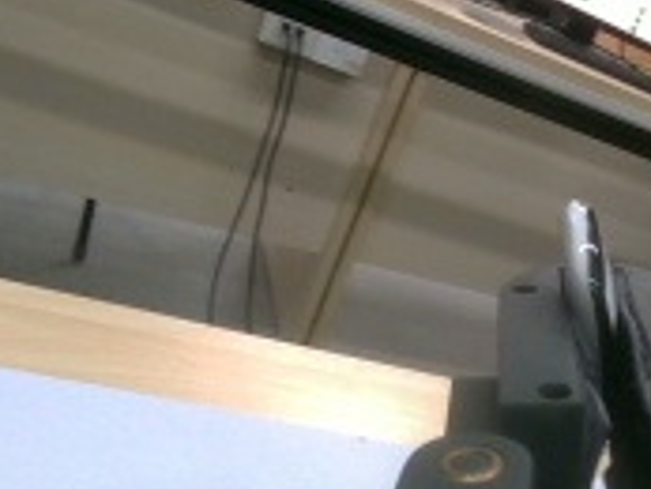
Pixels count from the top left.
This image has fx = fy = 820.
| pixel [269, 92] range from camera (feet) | 4.4 |
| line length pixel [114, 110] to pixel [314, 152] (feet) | 1.0 |
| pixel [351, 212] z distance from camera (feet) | 4.8 |
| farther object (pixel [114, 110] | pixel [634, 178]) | pixel [634, 178] |
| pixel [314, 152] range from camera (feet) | 4.6 |
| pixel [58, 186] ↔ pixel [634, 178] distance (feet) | 3.3 |
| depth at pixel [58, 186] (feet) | 4.5 |
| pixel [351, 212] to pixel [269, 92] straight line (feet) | 0.9 |
